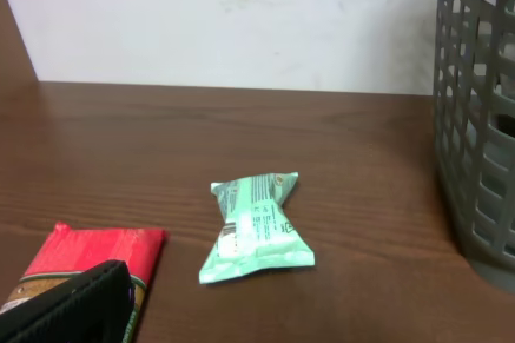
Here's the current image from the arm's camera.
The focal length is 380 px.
Question: sideways offset the red packet at column 76, row 249 vs gripper
A. 0.185 m right
B. 0.185 m left
Answer: B. 0.185 m left

Question: Check whether the mint-green packet at column 258, row 243 lies right of the TCP.
A. Yes
B. No
Answer: B. No

Question: Range to the red packet at column 76, row 249?
A. 0.453 m
B. 0.689 m
C. 0.298 m
Answer: C. 0.298 m

